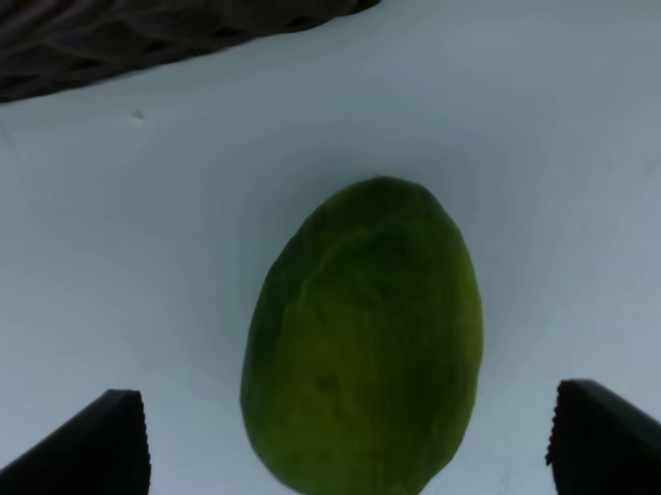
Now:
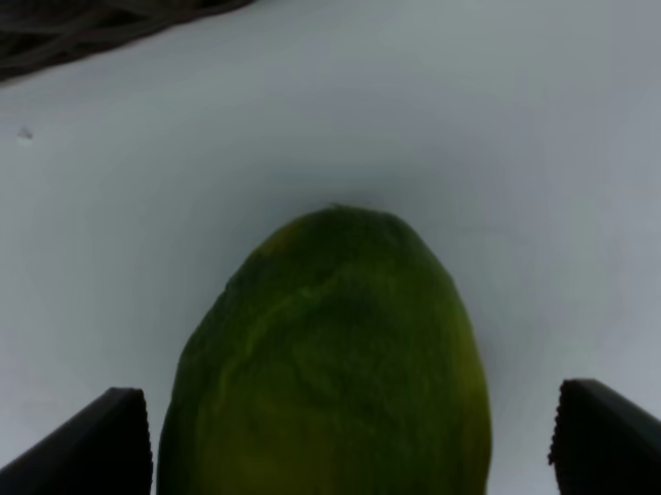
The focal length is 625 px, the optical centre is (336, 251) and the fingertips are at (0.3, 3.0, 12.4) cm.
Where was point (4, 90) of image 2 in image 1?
[121, 80]
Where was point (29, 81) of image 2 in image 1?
[143, 76]
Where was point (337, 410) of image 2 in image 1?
[379, 310]
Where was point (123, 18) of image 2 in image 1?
[226, 31]
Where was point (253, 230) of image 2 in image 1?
[310, 196]
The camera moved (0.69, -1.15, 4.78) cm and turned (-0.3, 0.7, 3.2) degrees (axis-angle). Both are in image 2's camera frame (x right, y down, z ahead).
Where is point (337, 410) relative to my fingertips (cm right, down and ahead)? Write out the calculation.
Match in image 1: (379, 310)
Lens distortion: small
With the camera's turn undone = (379, 310) rotated by (0.3, -0.7, -3.2) degrees = (374, 304)
Parallax in y = 304 - 410 = -106 px
Pixels from centre = 304 - 251 = 53 px
Depth = (focal length * move down - pixels from centre * move ahead) / parallax = (625 * (-1.15) - 53 * 4.78) / (-106) = (-718.75 - 253.34) / (-106) = -972.09 / (-106) = 9.2 cm
Right of the camera = (x - centre x) * depth / focal length = (337 - 336) * 9.2 / 625 = 0.0 cm
Down from the camera = (y - centre y) * depth / focal length = (410 - 251) * 9.2 / 625 = 2.3 cm
From the fingertips = (right, down, depth) - fingertips = (0.0, 2.3, 9.2) - (0.3, 3.0, 12.4) = (-0.3, -0.7, -3.2) cm
Between the fingers? no
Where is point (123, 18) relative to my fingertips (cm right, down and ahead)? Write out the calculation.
Match in image 1: (226, 31)
Lens distortion: small
With the camera's turn undone = (226, 31) rotated by (0.3, -0.7, -3.2) degrees = (206, 34)
Parallax in x = 206 - 123 = 83 px
Pixels from centre = 206 - 336 = -130 px
Depth = (focal length * move right - pixels from centre * move ahead) / parallax = (625 * 0.69 - (-130) * 4.78) / 83 = (431.25 - (-621.4)) / 83 = 1052.65 / 83 = 12.7 cm
Right of the camera = (x - centre x) * depth / focal length = (123 - 336) * 12.7 / 625 = -4.3 cm
Down from the camera = (y - centre y) * depth / focal length = (18 - 251) * 12.7 / 625 = -4.7 cm
From the fingertips = (right, down, depth) - fingertips = (-4.3, -4.7, 12.7) - (0.3, 3.0, 12.4) = (-4.6, -7.7, 0.3) cm
Between the fingers? no
